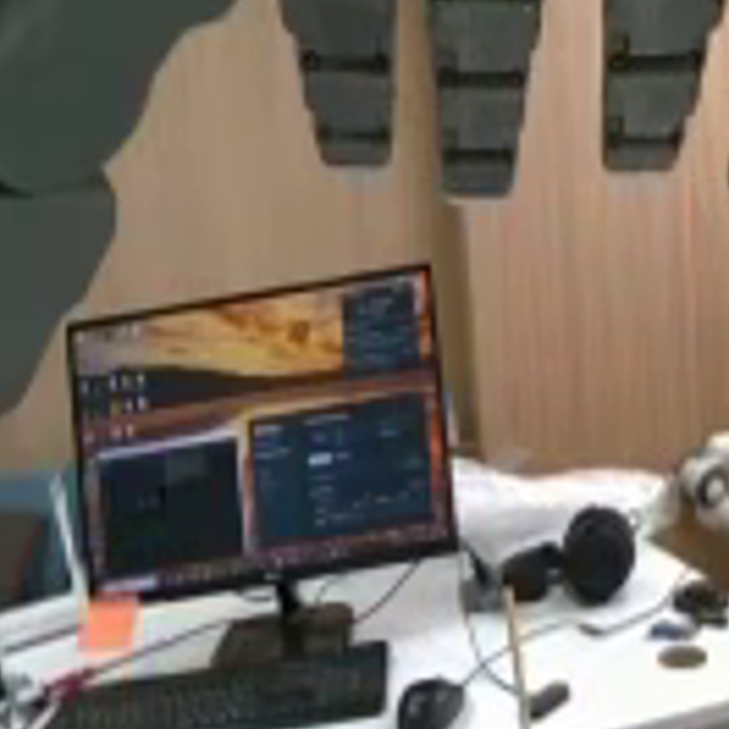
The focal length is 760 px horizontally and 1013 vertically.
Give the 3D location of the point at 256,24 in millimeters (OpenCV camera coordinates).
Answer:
(-371, -894, 2784)

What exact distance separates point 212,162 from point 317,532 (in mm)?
1877

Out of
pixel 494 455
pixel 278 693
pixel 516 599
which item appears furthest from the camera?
pixel 494 455

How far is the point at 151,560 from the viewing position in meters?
1.12

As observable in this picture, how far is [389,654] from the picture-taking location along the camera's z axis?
101.5cm

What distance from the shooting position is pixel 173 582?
3.656 ft

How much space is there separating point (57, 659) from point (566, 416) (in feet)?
6.11

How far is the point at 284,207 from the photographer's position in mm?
2791

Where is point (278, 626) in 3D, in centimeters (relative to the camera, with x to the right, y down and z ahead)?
(-12.7, 29.8, 113.5)

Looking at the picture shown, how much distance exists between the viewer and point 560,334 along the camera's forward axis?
103.74 inches

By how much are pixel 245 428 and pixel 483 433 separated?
1.59m

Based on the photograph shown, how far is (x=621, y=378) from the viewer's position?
2670 mm

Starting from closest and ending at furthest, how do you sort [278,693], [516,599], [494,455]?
[278,693] → [516,599] → [494,455]

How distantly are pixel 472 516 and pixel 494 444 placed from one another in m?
1.48

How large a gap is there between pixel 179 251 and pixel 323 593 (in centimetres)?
169.9

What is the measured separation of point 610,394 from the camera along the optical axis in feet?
8.74

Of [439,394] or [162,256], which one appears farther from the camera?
[162,256]

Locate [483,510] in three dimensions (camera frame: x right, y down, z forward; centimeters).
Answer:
(18.3, 17.0, 114.3)

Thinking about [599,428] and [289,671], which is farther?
[599,428]

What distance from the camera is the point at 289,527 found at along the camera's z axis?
1.11m

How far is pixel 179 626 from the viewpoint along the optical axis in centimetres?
125.3

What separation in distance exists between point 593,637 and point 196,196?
7.021 ft

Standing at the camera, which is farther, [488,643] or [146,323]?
[146,323]
